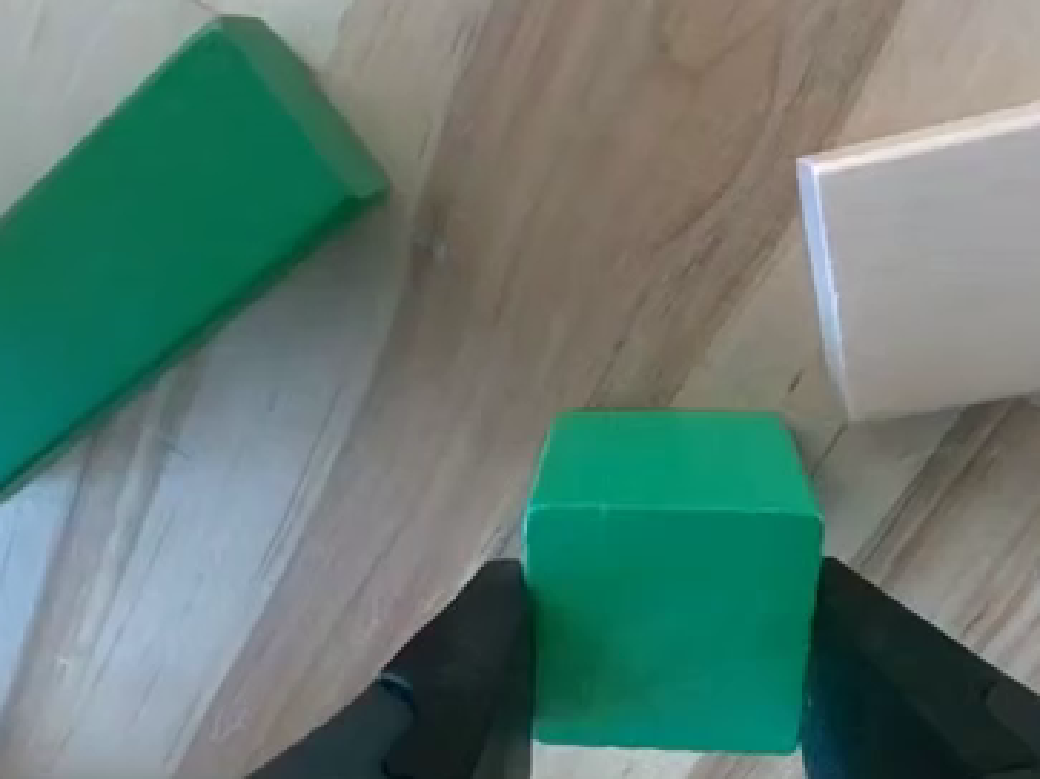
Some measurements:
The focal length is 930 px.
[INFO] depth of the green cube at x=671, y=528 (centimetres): 9.3
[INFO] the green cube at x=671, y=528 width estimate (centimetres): 2.9
